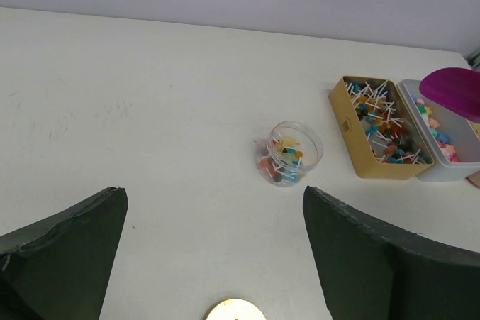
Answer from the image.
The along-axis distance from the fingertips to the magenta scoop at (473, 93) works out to 23.9 cm.
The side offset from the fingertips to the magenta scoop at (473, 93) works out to 33.8 cm right.
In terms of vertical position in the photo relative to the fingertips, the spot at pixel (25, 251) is further down.
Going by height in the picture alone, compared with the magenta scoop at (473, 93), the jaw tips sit lower.
